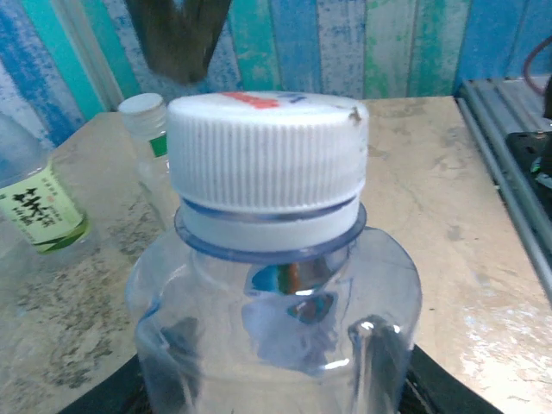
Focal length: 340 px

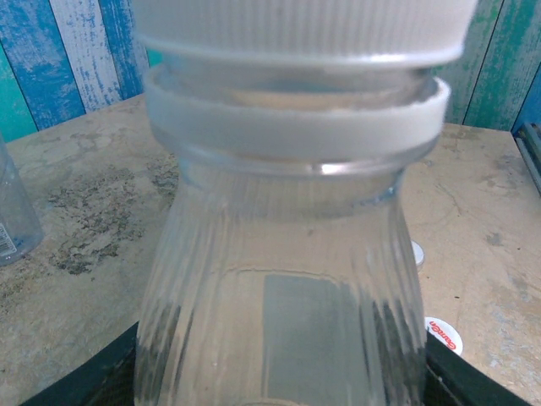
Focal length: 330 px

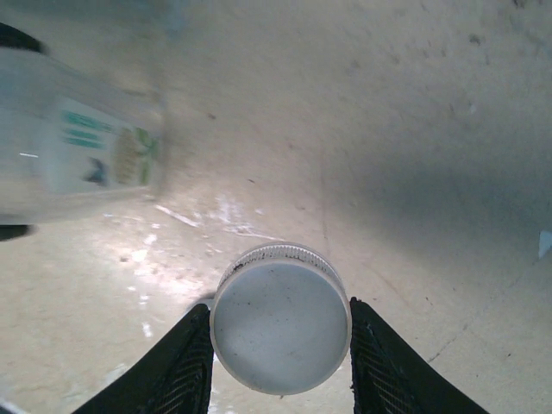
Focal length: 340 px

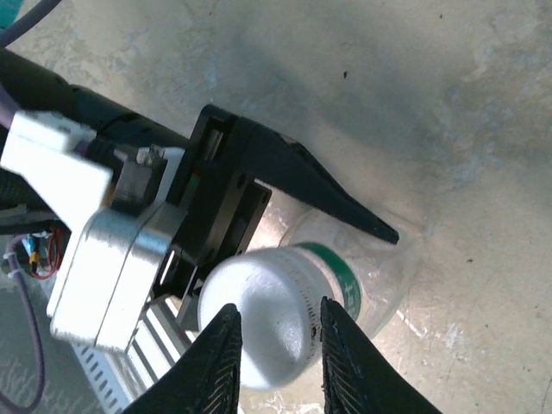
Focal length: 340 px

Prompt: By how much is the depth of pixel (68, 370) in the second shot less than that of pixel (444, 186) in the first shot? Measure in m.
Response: 0.199 meters.

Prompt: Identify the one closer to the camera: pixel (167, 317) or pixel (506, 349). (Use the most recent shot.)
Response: Pixel (506, 349).

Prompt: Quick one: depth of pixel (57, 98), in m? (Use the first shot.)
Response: About 0.643 meters.

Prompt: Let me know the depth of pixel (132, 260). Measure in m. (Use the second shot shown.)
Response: About 0.283 meters.

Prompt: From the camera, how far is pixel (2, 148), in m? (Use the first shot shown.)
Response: About 0.295 meters.

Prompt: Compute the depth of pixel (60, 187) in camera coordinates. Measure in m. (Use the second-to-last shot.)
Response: About 0.112 meters.

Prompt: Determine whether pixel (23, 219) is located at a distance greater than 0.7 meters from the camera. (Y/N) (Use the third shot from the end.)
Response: N.

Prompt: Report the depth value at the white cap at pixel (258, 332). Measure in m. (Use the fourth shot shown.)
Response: About 0.093 meters.

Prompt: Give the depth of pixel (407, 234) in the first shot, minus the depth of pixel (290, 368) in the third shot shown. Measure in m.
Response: 0.262 meters.

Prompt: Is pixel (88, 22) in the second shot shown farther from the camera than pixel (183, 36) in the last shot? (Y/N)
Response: Y.

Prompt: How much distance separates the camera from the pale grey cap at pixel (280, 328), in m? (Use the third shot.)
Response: About 0.090 meters.

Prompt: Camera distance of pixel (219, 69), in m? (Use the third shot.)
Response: About 0.182 meters.

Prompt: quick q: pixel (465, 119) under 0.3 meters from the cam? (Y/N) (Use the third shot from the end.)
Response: N.

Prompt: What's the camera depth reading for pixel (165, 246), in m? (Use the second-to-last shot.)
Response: About 0.192 meters.

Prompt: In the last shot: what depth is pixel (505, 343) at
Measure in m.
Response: About 0.205 meters.

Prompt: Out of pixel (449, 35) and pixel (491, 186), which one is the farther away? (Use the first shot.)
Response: Pixel (449, 35).

